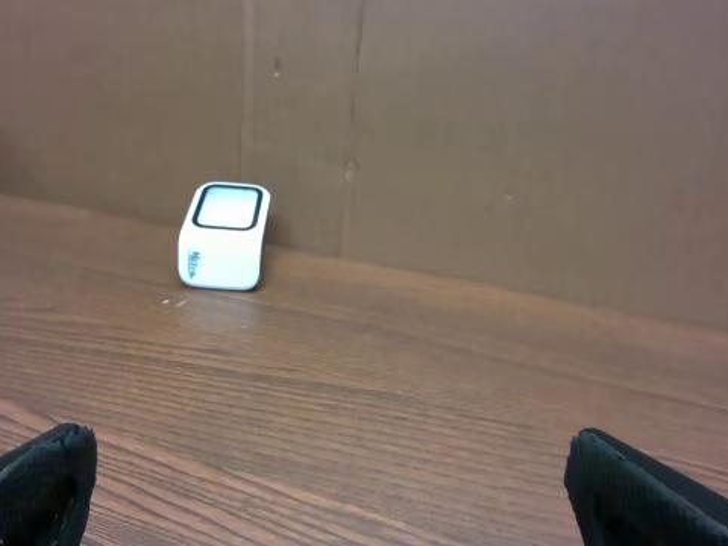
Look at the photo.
How much farther into the scene does the spot at 62,23 lie than the spot at 200,255, in mm?
=> 109
i need the depth for the spot at 226,272
Give it in mm.
=> 523
Say which is nearer to the lens: the spot at 114,501 or the spot at 451,275.
=> spot at 114,501
i need the depth for the spot at 476,246
Give it in mm.
=> 605
For this image, determine the depth of the spot at 94,41. Give it in mm.
=> 623
For the log: distance between the spot at 476,246 and the spot at 226,272, in mm?
=> 297
